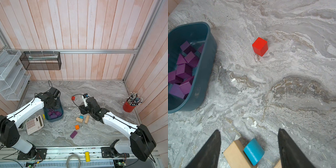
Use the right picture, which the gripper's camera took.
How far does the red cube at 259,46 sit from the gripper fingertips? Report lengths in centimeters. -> Approximately 21 centimeters.
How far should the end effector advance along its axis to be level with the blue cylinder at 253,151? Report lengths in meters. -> Approximately 0.05 meters.
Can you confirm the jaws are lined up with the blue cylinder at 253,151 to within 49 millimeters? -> No.
